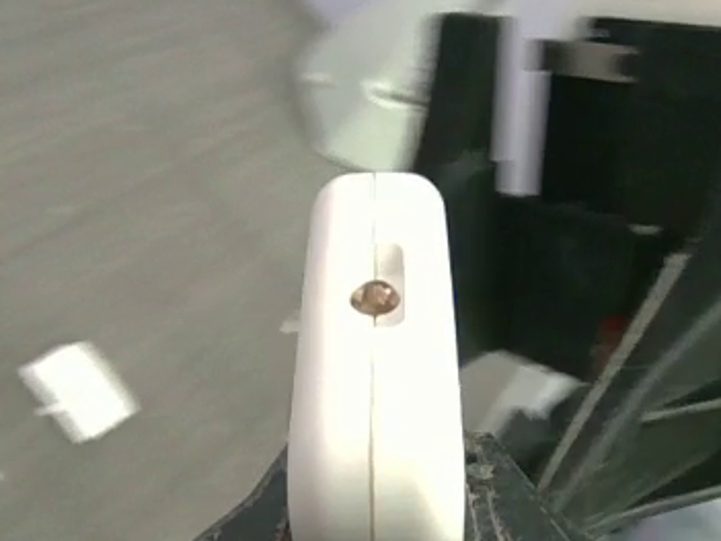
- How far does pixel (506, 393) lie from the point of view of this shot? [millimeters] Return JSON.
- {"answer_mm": 714}
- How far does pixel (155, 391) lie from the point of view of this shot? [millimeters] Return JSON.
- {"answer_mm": 507}
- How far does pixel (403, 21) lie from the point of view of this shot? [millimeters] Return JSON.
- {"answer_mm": 686}
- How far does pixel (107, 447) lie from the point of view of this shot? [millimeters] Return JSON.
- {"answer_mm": 471}
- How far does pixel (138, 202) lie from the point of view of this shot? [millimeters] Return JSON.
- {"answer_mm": 575}
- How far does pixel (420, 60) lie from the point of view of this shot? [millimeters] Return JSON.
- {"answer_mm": 691}
